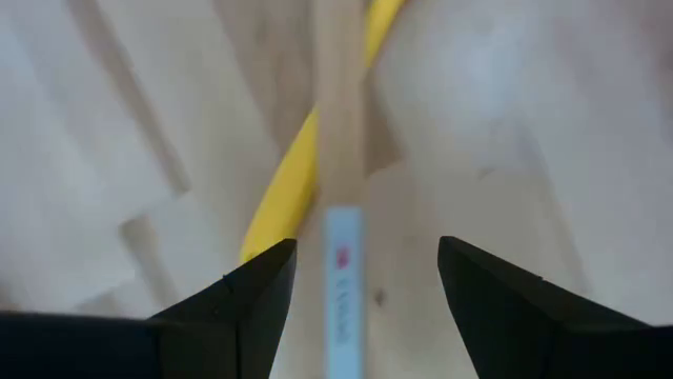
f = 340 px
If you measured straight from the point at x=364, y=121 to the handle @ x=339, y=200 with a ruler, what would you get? ~0.033 meters
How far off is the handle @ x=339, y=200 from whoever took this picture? ~0.129 meters
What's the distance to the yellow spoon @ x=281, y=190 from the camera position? ~0.135 meters
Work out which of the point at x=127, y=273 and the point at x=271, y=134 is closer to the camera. the point at x=271, y=134
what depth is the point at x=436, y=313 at ~0.144 meters
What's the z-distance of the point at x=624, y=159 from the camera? ~0.123 meters
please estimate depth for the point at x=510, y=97 ~0.126 meters
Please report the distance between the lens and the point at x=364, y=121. ~0.135 meters
